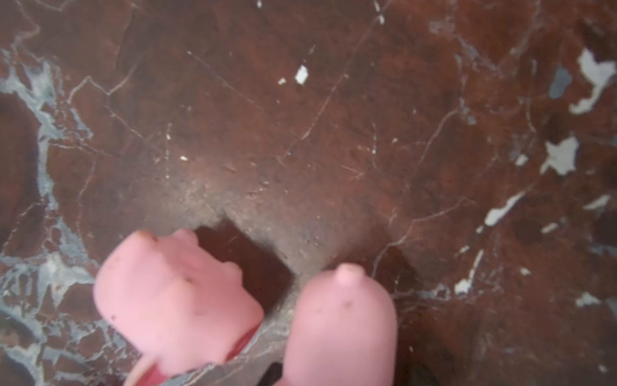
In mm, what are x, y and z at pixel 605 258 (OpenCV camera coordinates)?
(88, 18, 79)

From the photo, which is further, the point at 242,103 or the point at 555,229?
the point at 242,103

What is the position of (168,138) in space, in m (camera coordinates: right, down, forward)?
(-0.048, -0.018, 0.114)

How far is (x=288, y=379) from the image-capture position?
7.7 centimetres

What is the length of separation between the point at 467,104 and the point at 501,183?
0.082 ft

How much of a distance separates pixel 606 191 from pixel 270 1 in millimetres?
118

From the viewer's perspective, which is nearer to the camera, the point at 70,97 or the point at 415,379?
the point at 415,379

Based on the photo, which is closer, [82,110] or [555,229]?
[555,229]

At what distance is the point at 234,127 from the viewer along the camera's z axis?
108mm

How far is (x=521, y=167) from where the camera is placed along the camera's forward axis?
85mm

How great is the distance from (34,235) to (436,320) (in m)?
0.148

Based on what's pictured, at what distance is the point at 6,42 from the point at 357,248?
0.149m

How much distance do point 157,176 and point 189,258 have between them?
3.8cm

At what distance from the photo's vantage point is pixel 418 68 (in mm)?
93

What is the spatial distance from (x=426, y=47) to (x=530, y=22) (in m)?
0.031

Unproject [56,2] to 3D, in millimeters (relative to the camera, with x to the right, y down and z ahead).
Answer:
(-90, -65, 125)

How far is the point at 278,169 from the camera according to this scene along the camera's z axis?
10.4 centimetres

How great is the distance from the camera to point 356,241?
97 millimetres

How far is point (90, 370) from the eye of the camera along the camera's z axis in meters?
0.121

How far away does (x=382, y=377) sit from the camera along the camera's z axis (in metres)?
0.075

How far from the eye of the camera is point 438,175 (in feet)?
0.298
